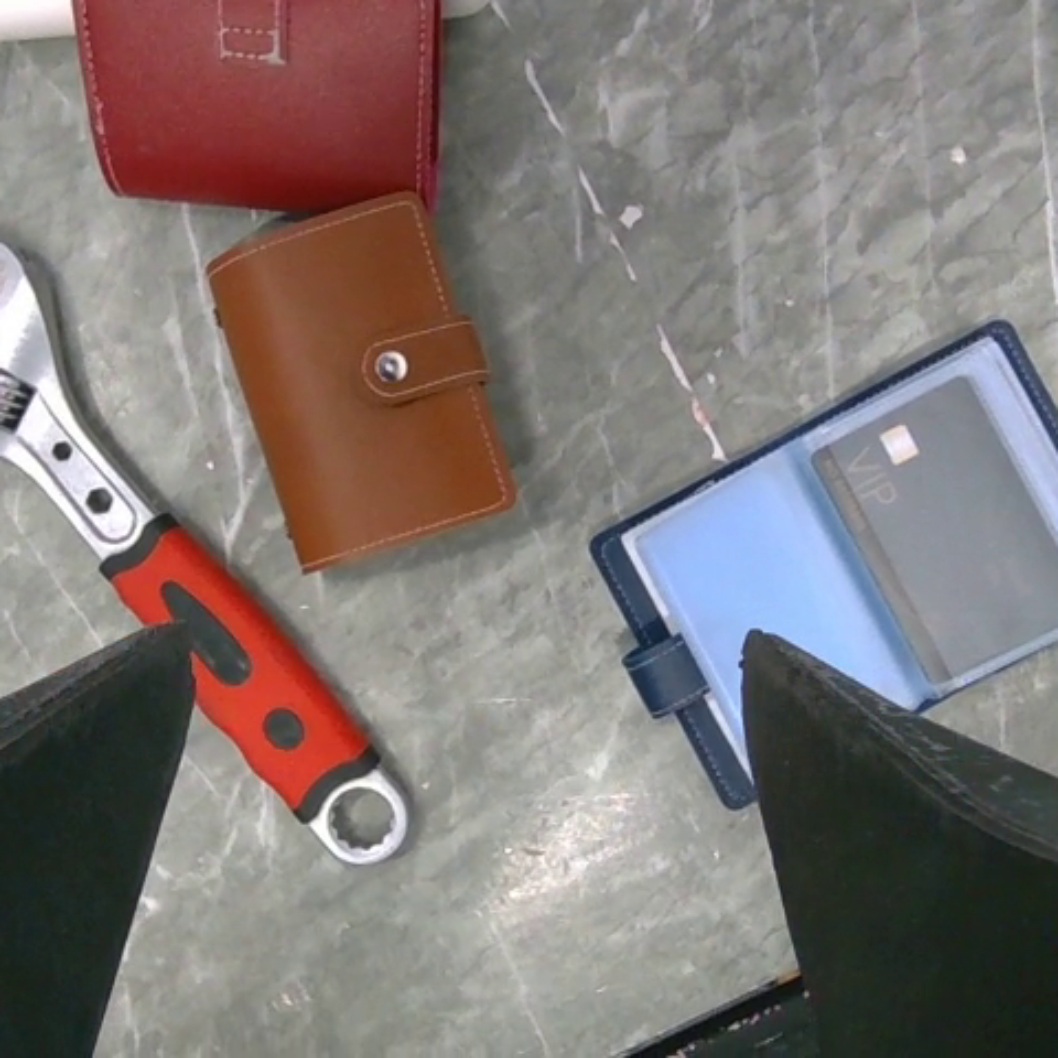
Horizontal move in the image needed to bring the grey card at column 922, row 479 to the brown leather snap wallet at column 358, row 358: left.
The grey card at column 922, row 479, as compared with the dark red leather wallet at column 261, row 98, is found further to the right in the image.
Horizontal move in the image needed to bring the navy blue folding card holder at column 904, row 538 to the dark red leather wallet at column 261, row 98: left.
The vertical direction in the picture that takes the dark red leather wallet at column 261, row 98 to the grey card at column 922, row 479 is down.
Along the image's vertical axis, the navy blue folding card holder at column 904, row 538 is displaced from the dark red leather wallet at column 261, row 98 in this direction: down.
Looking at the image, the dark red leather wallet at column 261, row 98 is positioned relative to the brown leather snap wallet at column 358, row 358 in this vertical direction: up.
